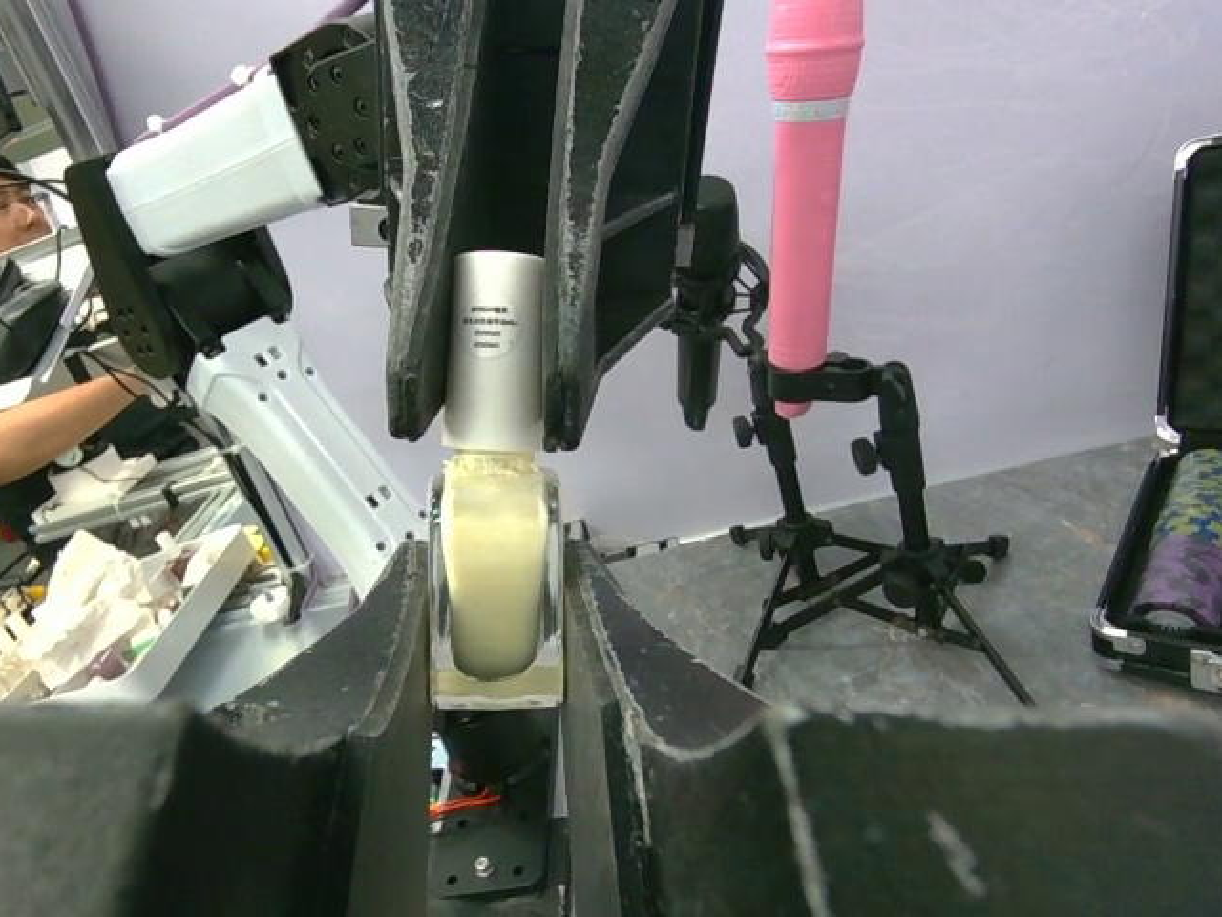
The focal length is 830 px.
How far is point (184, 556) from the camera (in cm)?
95.8
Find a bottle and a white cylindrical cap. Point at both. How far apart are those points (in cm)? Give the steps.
Bottle: at (495, 491), depth ≈ 12.0 cm
White cylindrical cap: at (495, 335), depth ≈ 12.3 cm
Gap across the image ≈ 2.3 cm
Depth gap = 12.3 - 12.0 = 0.3 cm
Straight-line distance = √(gap across the image² + depth gap²) = √(2.3² + 0.3²) = 2.3 cm
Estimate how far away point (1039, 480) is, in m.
0.64
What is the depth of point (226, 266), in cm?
48.0
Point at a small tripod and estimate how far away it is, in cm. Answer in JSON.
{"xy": [917, 568], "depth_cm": 49.7}
